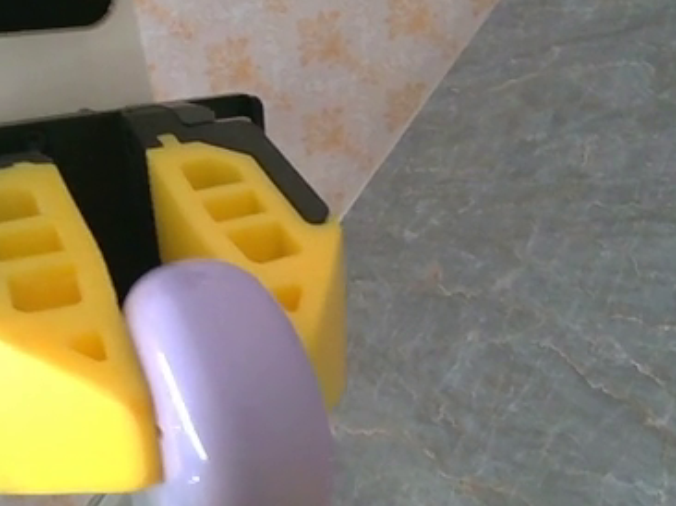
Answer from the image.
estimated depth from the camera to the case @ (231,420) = 83 mm
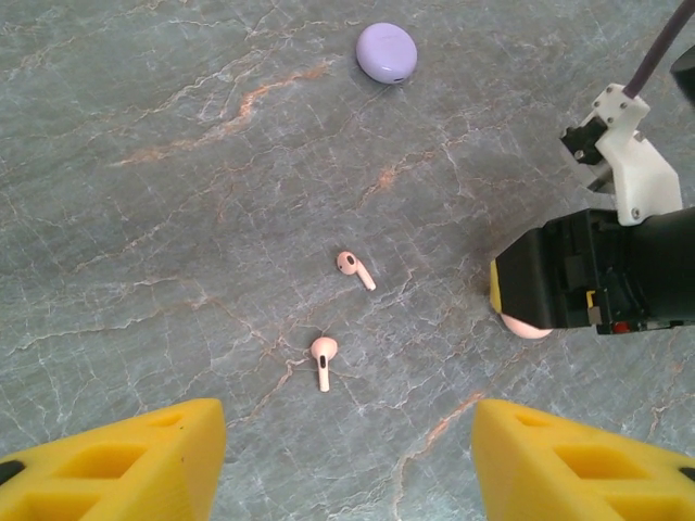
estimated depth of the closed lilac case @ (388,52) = 330 mm
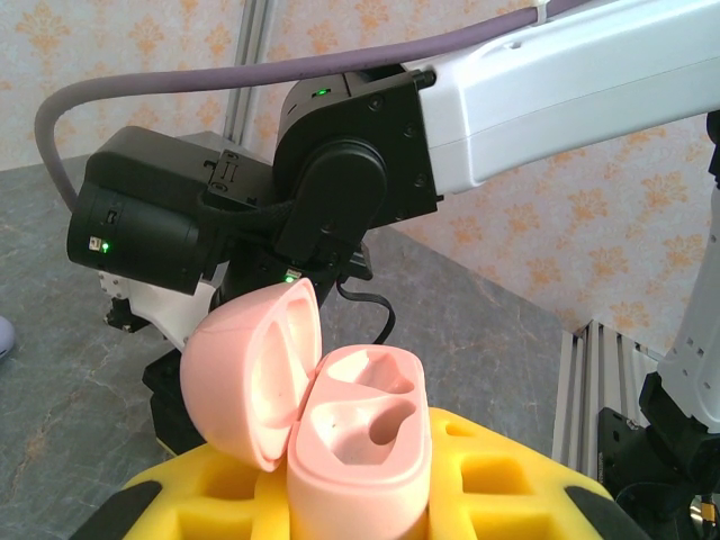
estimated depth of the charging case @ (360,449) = 68 mm
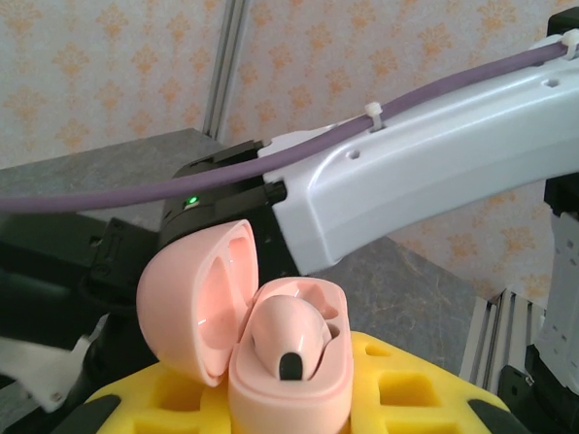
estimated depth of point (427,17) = 637 mm
